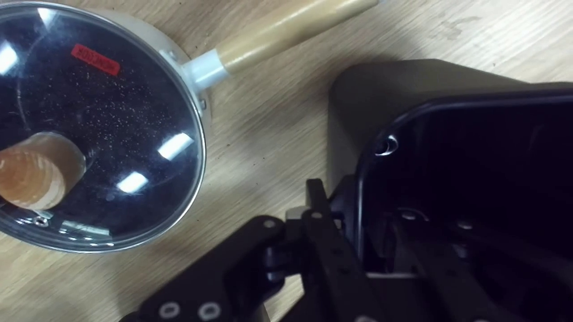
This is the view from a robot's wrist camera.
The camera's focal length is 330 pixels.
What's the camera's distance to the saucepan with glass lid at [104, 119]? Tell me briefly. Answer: Maybe 0.196 metres.
